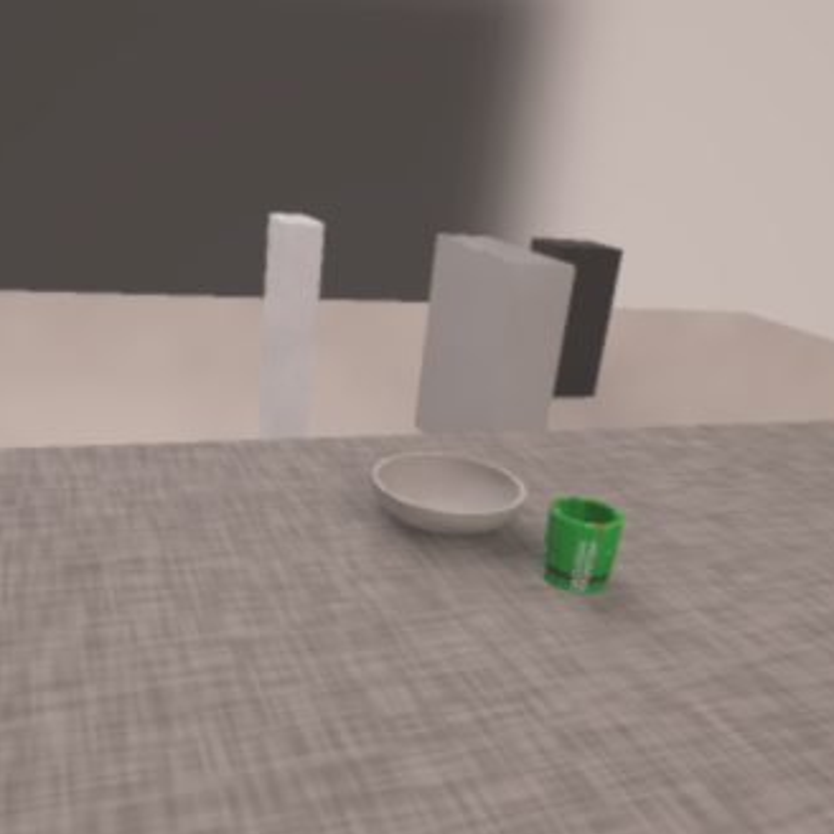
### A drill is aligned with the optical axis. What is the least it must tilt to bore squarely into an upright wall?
~18 degrees

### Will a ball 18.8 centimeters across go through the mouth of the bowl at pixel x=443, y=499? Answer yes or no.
No

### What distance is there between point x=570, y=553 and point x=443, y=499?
~13.1 centimeters

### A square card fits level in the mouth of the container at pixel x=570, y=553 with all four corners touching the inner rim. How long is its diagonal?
~3.6 centimeters

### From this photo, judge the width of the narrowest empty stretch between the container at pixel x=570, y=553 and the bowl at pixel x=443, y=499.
~2.8 centimeters

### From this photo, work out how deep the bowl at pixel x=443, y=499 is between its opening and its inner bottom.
~2.5 centimeters

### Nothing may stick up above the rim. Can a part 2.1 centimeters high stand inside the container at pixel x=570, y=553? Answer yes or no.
Yes

